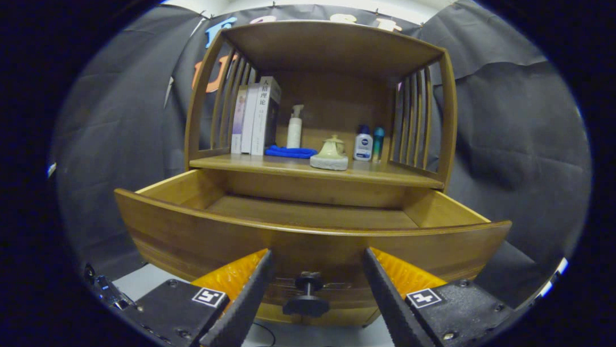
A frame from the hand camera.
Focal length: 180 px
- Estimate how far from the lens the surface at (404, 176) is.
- roughly 33.6 centimeters
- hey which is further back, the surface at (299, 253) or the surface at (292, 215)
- the surface at (292, 215)
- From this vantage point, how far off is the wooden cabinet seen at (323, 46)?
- roughly 39.0 centimeters
